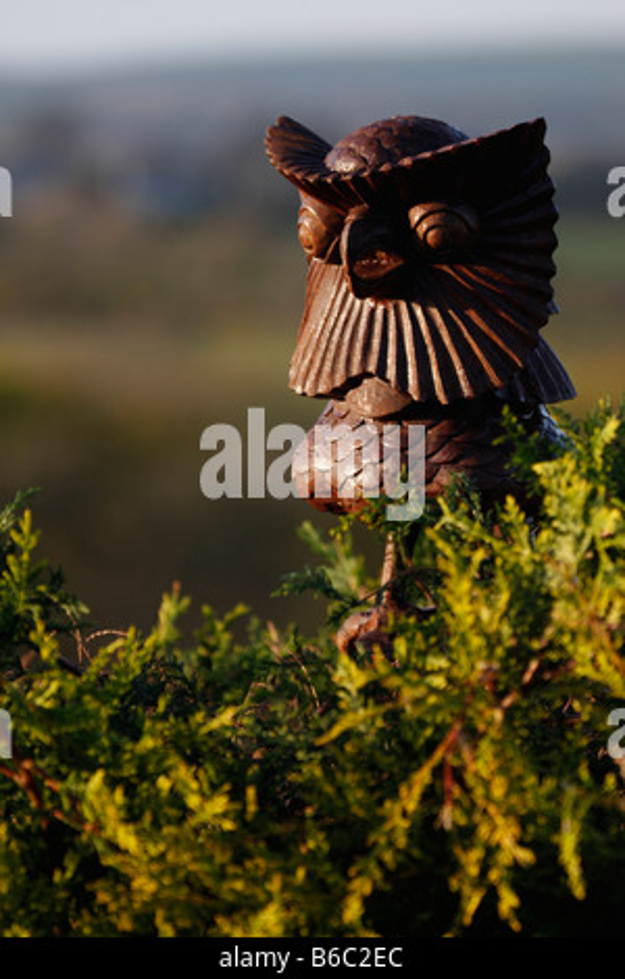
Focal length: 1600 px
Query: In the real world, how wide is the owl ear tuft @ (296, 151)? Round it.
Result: 0.04 metres
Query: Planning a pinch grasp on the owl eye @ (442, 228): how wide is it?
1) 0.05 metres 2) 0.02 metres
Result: 1) 0.05 metres
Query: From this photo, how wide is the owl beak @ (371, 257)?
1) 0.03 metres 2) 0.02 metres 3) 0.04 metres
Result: 3) 0.04 metres
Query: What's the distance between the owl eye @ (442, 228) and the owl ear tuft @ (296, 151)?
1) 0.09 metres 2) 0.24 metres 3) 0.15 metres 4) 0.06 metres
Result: 3) 0.15 metres
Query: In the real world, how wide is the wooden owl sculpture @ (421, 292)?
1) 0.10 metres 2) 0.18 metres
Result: 2) 0.18 metres
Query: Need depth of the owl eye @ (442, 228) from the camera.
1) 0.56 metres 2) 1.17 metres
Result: 2) 1.17 metres
